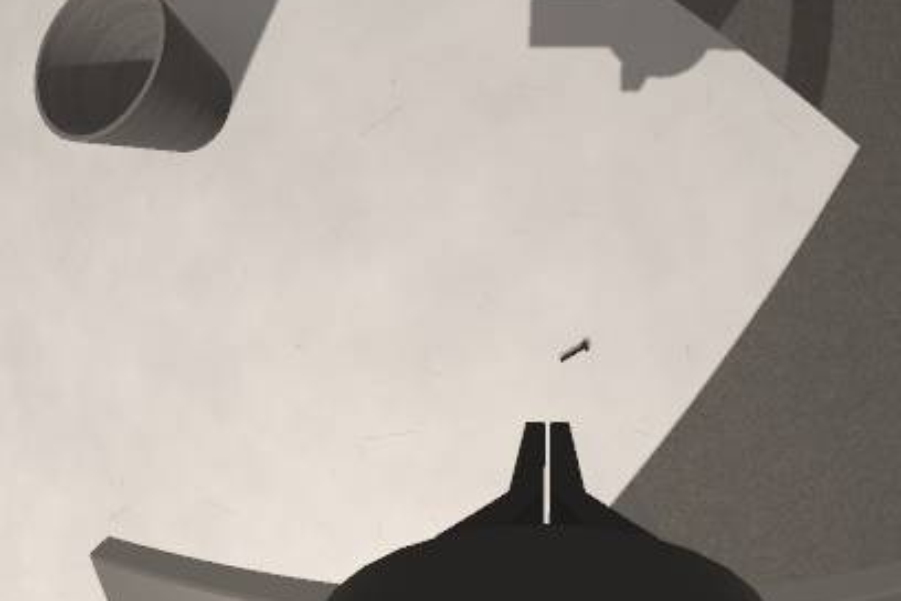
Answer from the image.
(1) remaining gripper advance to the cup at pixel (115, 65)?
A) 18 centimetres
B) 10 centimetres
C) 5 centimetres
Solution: A
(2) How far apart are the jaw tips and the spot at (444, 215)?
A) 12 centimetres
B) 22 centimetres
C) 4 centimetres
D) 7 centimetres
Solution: B
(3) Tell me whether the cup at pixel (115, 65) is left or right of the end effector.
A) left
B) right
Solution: A
